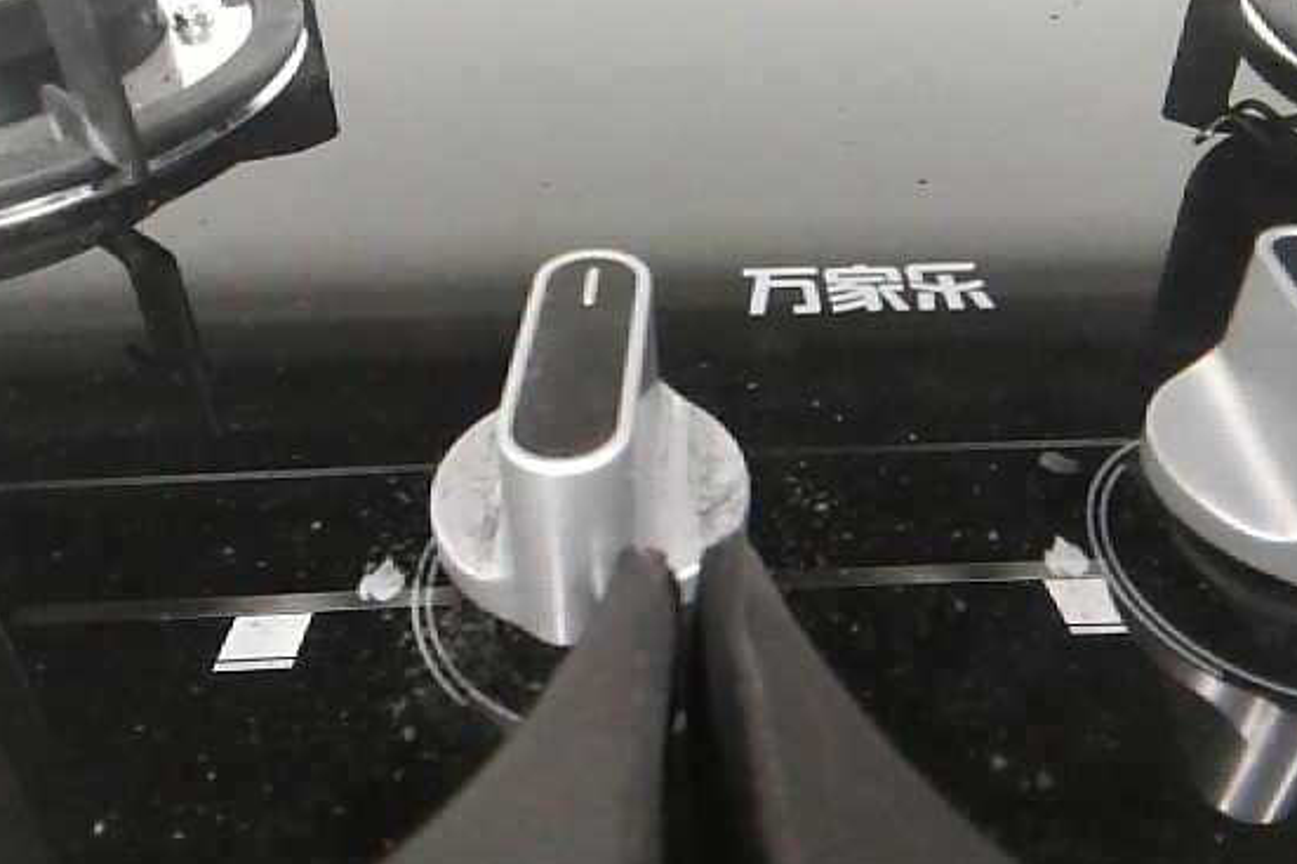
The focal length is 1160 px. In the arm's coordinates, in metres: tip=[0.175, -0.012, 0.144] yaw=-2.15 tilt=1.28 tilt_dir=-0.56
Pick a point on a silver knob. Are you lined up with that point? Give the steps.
Silver knob: pixel (582, 432)
Where the gripper would land if lowered straight down: (690, 832)
Offset right in the picture ≈ -0.011 m
Offset up in the picture ≈ 0.023 m
Picture right, in the arm's axes = (cos(yaw), sin(yaw)) = (cos(-2.15), sin(-2.15)) = (-0.547, -0.837)
Picture up, in the arm's axes = (-sin(yaw), cos(yaw)) = (0.837, -0.547)
Move = offset right · picture right + offset up · picture up = -0.011 · (-0.547, -0.837) + 0.023 · (0.837, -0.547) = (0.025, -0.003) m
New position = tip + move = (0.175, -0.012) + (0.025, -0.003) = (0.200, -0.015) m
Distance to move = √(0.025² + (-0.003)²) = 0.025 m
Lined up (within 0.02 m)? 0.025 ≥ 0.02, so no
